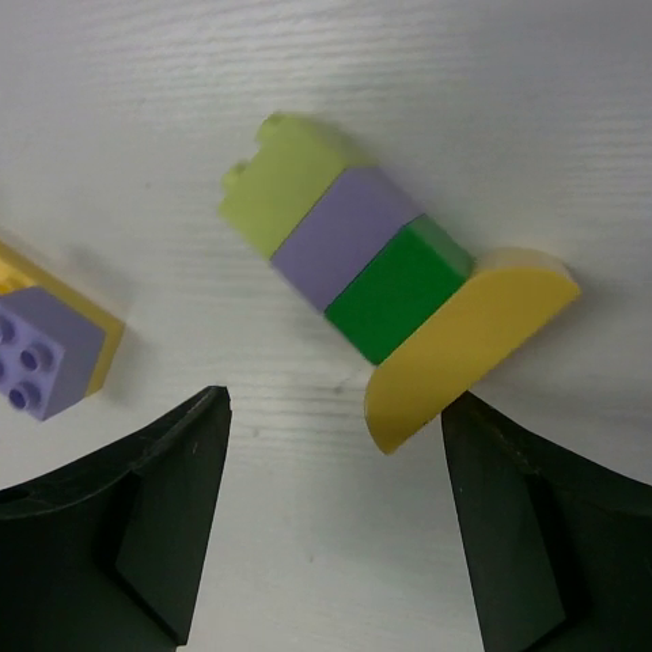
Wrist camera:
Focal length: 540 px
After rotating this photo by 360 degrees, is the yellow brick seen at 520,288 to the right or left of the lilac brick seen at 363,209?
Right
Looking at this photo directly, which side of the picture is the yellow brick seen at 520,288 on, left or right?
Right
